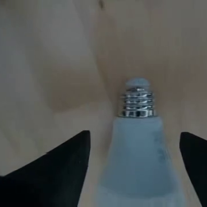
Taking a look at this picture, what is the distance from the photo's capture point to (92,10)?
0.120 metres

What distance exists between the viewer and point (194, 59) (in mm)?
128

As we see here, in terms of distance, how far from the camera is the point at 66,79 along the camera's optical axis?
13.4 cm

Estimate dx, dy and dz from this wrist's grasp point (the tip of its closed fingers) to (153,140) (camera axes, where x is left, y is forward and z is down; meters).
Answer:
(-0.012, 0.007, 0.004)

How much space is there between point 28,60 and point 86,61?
0.127 feet

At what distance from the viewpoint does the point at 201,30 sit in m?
0.122

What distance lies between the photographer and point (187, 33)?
0.403ft

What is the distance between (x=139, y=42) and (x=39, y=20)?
2.61 inches

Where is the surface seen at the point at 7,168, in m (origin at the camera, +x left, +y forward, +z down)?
(0.079, 0.159, 0.053)

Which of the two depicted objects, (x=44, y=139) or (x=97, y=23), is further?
(x=44, y=139)

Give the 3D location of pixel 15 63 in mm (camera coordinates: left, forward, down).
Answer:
(60, 132, -27)

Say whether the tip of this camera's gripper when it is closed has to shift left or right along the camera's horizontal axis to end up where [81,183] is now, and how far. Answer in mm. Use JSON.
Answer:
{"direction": "left", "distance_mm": 29}

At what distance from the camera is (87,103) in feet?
0.459

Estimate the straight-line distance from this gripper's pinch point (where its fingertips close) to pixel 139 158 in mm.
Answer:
15

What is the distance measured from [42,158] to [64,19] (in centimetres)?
8.9

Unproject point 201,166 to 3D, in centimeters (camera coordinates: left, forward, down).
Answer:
(-4.4, 7.9, 2.8)

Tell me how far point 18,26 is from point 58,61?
32 mm

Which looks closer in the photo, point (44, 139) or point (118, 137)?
point (118, 137)

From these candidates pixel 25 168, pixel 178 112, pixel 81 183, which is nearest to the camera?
pixel 25 168

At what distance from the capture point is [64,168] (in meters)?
0.068

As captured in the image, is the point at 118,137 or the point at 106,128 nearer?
the point at 118,137

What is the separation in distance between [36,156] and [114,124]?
7.5 cm

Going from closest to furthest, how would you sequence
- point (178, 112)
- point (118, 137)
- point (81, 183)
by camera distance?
point (81, 183) < point (118, 137) < point (178, 112)

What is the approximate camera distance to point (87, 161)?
3.85 inches

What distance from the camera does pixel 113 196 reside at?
11.2 cm

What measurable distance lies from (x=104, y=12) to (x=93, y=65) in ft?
0.113

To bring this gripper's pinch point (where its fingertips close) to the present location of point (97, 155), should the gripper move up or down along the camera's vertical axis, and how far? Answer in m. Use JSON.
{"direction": "down", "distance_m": 0.023}
